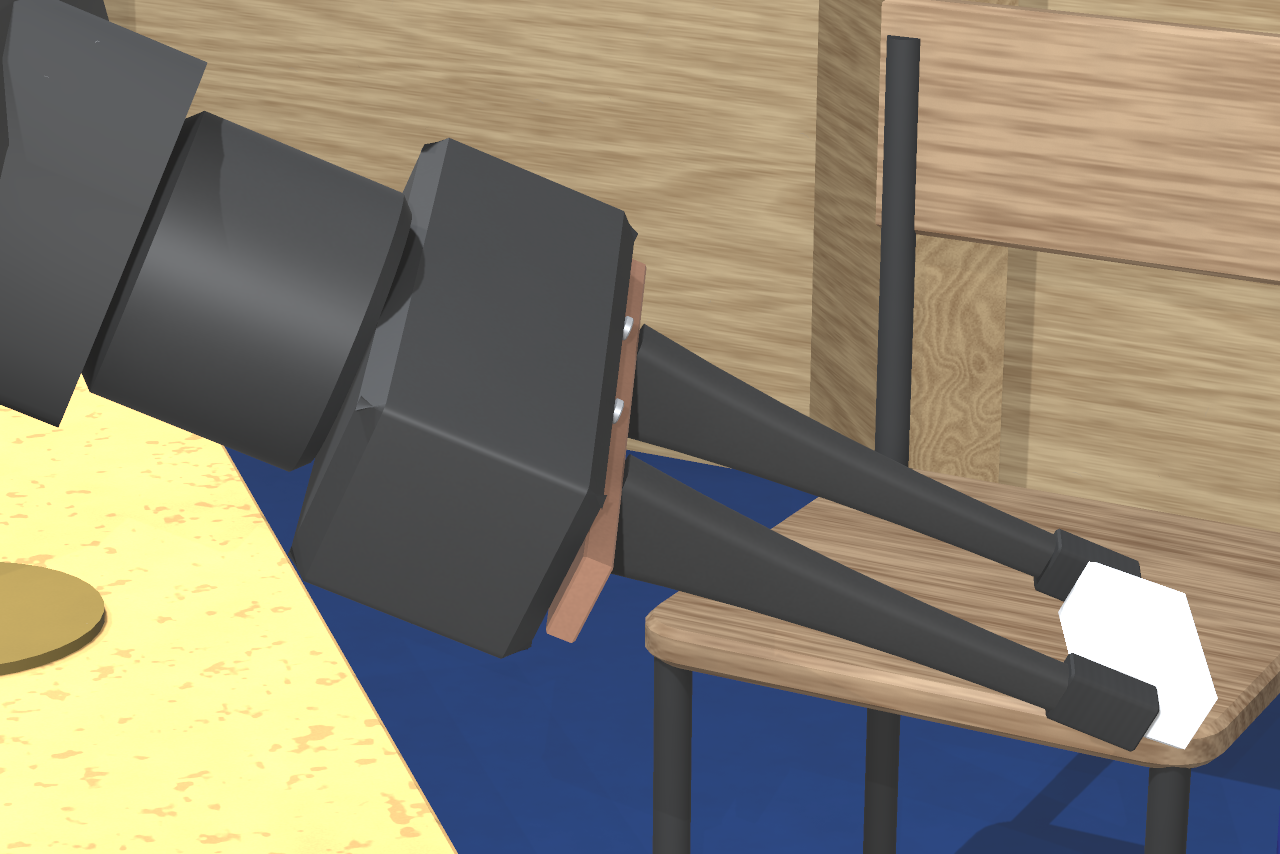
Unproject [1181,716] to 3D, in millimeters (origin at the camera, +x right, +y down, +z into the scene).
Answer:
(110, 59, 686)

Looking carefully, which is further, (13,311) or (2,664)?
(2,664)

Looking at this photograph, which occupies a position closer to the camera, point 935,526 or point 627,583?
point 935,526

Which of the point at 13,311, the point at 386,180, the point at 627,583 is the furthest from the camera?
the point at 386,180

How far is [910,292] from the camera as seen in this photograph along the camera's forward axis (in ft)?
8.88

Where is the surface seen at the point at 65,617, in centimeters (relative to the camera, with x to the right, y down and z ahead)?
(-19.2, 6.4, 112.9)

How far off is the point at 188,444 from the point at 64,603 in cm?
18.1

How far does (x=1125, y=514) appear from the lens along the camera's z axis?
2.67 meters

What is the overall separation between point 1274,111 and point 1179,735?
6.210 feet

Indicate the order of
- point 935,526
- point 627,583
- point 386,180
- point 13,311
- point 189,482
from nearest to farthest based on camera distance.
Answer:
point 13,311, point 935,526, point 189,482, point 627,583, point 386,180

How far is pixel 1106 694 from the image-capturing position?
67.1cm

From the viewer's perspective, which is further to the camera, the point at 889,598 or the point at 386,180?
the point at 386,180

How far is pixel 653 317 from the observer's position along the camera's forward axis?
417.2 cm

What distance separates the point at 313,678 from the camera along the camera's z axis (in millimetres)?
1091

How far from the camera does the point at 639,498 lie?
2.130 ft

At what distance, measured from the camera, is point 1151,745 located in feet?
7.44

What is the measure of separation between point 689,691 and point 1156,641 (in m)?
1.77

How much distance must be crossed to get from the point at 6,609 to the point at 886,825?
178.6 cm

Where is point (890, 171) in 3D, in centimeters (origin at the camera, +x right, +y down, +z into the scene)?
(19.8, -20.2, 267.4)

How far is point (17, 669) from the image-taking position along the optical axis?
1.09 metres

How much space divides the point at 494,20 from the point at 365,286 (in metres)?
3.56

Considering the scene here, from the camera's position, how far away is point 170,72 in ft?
2.11

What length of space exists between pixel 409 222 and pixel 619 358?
0.165ft
